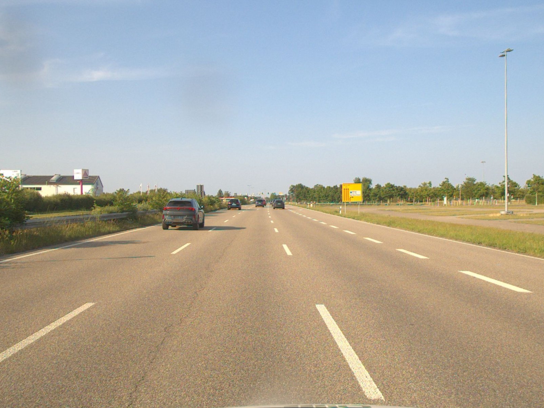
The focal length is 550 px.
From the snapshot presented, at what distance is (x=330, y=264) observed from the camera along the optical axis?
13.7 m

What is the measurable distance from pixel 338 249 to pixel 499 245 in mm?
6312

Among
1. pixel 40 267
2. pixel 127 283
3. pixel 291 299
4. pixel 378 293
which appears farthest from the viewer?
pixel 40 267

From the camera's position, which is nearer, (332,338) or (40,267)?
(332,338)

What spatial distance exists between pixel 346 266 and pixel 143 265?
4855 mm

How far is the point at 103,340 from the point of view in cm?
618

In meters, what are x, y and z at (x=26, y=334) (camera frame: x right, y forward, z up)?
(-2.81, 6.43, -1.42)

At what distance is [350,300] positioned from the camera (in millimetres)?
8623

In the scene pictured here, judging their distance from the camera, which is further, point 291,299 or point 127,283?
point 127,283

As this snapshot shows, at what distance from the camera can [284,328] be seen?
6.76m

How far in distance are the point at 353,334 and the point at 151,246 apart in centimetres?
1309

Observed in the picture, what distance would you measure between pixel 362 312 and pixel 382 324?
29.8 inches

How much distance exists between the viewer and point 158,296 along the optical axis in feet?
29.7

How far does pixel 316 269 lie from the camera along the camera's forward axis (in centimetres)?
1258

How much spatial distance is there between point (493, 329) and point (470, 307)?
1.39 m

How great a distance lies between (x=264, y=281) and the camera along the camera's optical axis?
1066cm

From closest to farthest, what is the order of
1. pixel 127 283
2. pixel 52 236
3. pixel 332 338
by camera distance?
pixel 332 338 < pixel 127 283 < pixel 52 236

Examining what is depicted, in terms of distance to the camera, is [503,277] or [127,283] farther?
[503,277]

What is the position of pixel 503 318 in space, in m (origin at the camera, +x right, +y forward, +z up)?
(3.15, 7.34, -1.49)

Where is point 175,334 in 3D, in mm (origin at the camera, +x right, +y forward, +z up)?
(-1112, 6404, -1435)

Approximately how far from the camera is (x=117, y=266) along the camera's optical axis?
1309 centimetres

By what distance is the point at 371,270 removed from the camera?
12535 millimetres

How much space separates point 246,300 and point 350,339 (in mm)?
2785
